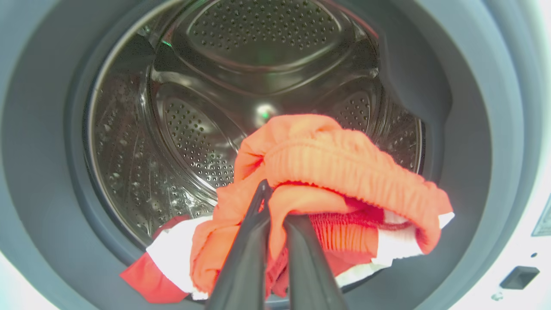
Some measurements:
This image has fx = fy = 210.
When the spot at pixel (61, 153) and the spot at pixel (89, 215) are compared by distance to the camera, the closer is the spot at pixel (61, 153).
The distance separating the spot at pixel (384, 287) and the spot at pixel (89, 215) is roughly 276 millimeters.
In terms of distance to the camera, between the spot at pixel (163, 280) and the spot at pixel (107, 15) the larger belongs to the spot at pixel (163, 280).
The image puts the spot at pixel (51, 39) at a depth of 114 millimeters.
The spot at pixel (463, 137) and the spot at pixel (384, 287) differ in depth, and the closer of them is the spot at pixel (463, 137).
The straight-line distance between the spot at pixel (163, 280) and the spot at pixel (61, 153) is 140 millimeters.
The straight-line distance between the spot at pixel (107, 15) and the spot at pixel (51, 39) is 41 millimeters.
